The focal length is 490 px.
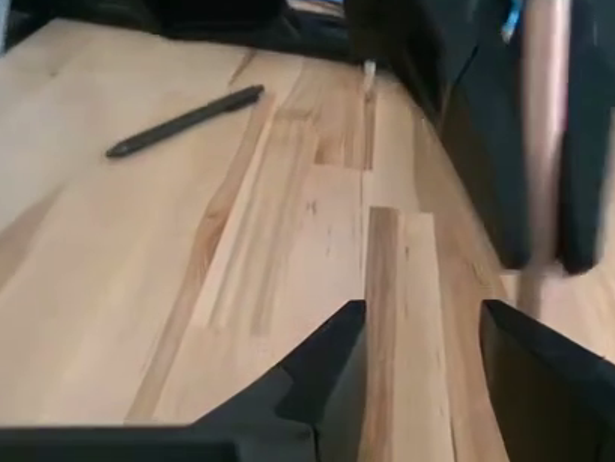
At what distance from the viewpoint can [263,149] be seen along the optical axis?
0.369m

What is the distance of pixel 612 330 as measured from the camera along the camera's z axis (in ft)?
0.839

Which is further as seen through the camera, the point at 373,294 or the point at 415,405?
the point at 373,294

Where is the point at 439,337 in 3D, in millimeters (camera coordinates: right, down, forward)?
(70, 57, 250)

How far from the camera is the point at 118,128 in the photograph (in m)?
0.376

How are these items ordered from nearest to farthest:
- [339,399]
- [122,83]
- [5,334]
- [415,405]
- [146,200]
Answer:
[339,399]
[415,405]
[5,334]
[146,200]
[122,83]

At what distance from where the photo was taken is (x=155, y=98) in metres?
0.409

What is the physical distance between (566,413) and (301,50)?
0.471 metres

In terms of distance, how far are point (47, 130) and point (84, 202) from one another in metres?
0.087

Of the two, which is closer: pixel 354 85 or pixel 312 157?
pixel 312 157

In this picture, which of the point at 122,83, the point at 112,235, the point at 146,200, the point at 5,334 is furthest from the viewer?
the point at 122,83

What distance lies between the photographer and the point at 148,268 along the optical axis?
0.916 feet

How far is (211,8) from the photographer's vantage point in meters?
0.142

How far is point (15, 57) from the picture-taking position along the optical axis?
1.448 feet

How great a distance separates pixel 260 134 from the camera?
0.382m

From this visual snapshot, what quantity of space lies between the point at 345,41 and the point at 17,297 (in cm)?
35.4

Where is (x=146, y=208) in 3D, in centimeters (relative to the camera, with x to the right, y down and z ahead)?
(-9.6, -1.4, 31.5)

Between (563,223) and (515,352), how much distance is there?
24mm

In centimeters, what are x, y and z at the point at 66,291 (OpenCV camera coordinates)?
(-11.9, 3.0, 26.6)

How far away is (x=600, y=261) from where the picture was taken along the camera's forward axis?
297 mm

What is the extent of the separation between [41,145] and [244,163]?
0.133 metres

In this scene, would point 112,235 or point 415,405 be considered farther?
point 112,235

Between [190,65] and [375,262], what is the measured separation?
276mm
